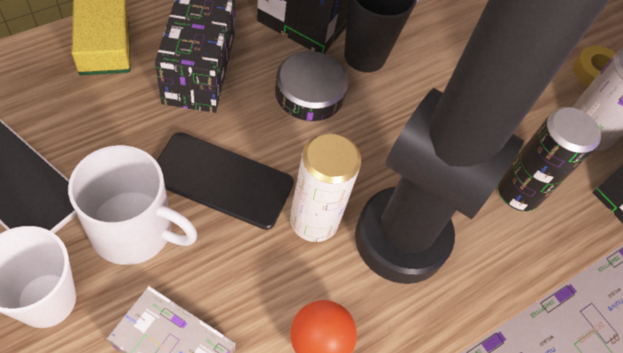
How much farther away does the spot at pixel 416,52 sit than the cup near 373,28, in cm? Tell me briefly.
Roughly 10.6 centimetres farther from the camera.

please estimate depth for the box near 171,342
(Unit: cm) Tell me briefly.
54.1 centimetres from the camera.

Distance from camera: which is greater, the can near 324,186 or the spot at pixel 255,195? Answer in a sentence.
The farther one is the spot at pixel 255,195.

